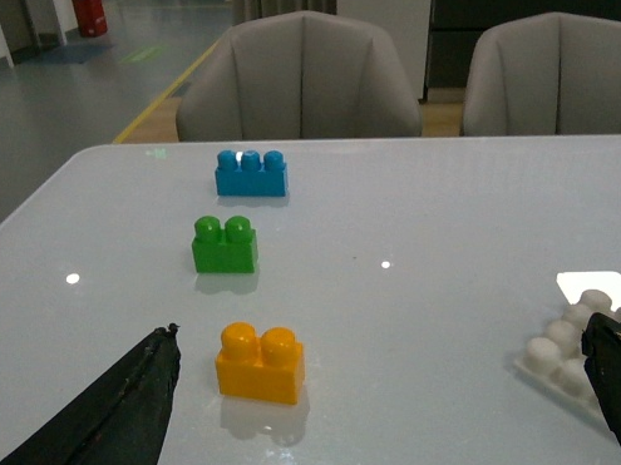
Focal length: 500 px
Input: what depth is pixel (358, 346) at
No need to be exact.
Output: 18 inches
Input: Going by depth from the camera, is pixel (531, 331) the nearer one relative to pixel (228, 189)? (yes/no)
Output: yes
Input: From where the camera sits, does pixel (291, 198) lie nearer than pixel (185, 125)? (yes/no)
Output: yes
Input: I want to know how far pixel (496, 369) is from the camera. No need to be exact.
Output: 17 inches
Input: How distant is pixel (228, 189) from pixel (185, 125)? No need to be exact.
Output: 14 inches
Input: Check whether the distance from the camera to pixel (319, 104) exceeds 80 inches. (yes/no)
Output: no
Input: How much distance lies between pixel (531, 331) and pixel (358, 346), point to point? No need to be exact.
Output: 6 inches
